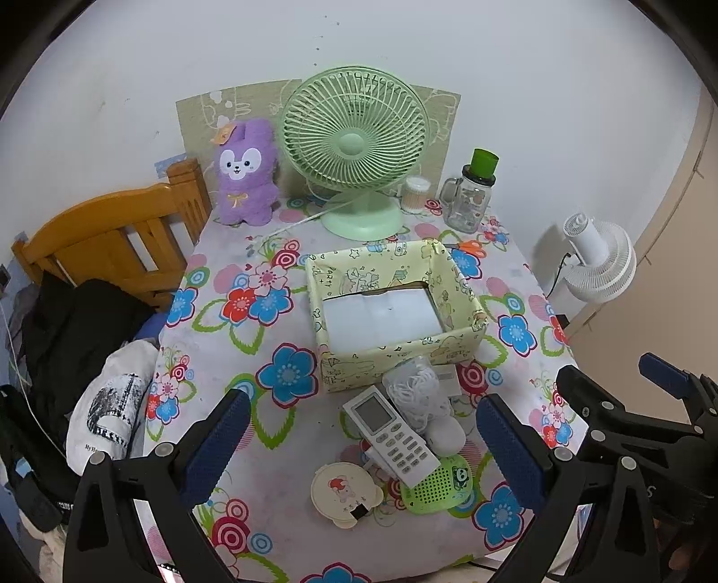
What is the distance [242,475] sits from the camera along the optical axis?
0.271 metres

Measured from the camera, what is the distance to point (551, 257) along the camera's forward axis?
87.5 centimetres

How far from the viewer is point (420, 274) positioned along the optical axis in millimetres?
425

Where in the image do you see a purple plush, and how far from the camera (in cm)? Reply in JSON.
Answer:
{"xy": [245, 175], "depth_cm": 45.0}

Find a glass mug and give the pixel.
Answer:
(471,202)

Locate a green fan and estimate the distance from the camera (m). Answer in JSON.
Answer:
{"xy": [355, 148], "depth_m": 0.329}

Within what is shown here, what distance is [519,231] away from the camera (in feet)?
2.511

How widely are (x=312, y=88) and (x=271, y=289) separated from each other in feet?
1.047

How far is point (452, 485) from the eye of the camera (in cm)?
27.5

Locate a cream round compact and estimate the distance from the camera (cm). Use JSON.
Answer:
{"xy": [346, 491], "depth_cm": 26.7}

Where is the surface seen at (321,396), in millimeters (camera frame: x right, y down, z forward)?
(-51, 107, 342)

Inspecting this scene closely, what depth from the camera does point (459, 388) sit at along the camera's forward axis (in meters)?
0.337

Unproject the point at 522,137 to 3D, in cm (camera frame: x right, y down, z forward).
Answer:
(40.5, -44.3, 49.9)

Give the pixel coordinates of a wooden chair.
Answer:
(112, 242)

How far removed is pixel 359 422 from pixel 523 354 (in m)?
0.297

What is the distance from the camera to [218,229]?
525 millimetres

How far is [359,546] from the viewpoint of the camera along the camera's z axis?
23.3 centimetres

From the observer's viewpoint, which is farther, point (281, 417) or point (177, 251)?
point (177, 251)

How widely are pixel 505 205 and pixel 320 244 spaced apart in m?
0.556

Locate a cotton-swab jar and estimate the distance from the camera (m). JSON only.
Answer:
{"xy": [415, 195], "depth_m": 0.556}

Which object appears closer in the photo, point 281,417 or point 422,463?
point 422,463

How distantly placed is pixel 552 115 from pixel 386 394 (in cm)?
76.5

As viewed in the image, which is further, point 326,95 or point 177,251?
point 177,251
